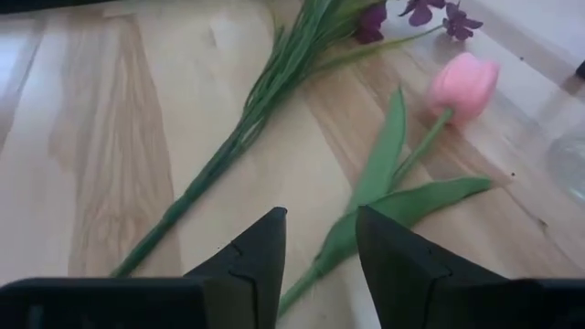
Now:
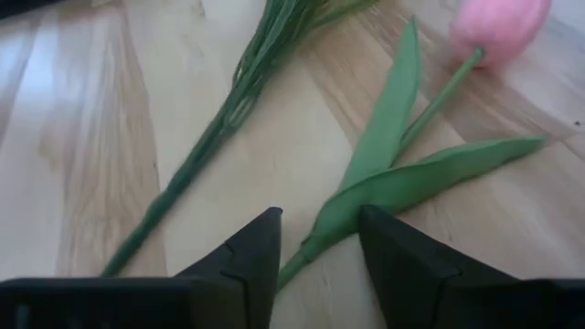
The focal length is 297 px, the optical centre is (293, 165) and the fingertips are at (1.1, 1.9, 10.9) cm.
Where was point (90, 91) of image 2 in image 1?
[102, 98]
